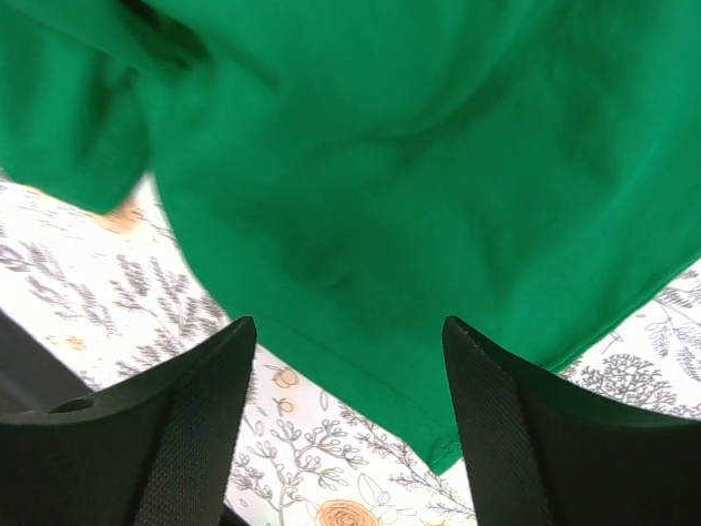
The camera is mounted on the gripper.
Prompt: Which is closer to where the photo was taken from, the point at (29, 270) or the point at (365, 281)?
Response: the point at (365, 281)

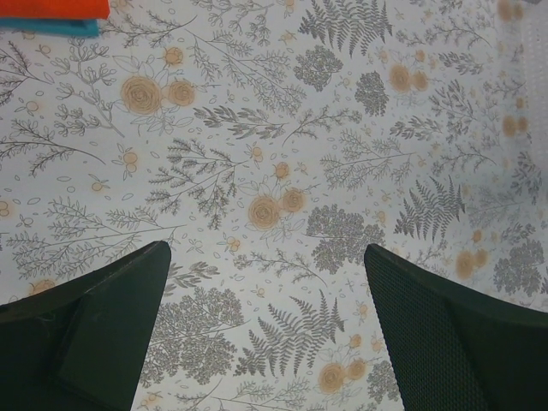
Prompt: Which is closer to where the photo was taken from, the point at (189, 178) or the point at (327, 224)?
Response: the point at (189, 178)

